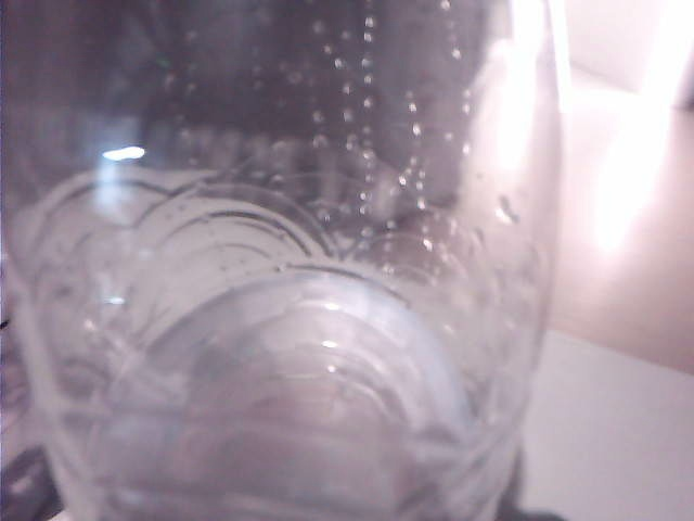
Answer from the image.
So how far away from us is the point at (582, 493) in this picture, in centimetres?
25.0 cm
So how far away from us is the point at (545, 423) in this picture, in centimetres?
28.7 cm
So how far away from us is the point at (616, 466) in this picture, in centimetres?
26.4 cm
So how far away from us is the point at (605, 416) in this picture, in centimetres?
29.4 cm
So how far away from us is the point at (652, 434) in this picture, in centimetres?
28.3 cm
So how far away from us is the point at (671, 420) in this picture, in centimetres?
29.3 cm
